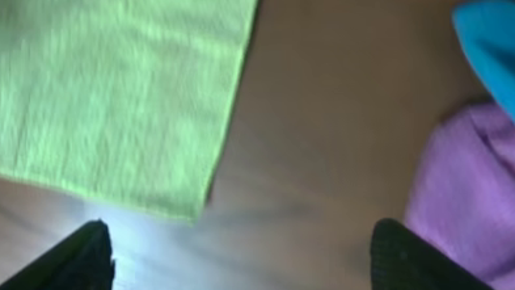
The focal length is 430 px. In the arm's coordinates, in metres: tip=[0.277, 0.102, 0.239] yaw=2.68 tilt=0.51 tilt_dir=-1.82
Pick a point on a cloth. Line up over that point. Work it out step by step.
Cloth: at (70, 70)
Spot straight below the gripper: (272, 160)
Error right in the image ≈ -0.174 m
Error up in the image ≈ 0.073 m
Image right, in the arm's axes = (cos(yaw), sin(yaw)) = (cos(2.68), sin(2.68)) = (-0.895, 0.445)
Image up, in the arm's axes = (-sin(yaw), cos(yaw)) = (-0.445, -0.895)
Move = error right × image right + error up × image up = -0.174 × (-0.895, 0.445) + 0.073 × (-0.445, -0.895) = (0.123, -0.143) m
Goal = tip + move = (0.277, 0.102) + (0.123, -0.143) = (0.400, -0.041) m
Length of the move = √(0.123² + (-0.143)²) = 0.189 m
Lined up already (within 0.02 m)? 0.189 ≥ 0.02, so no
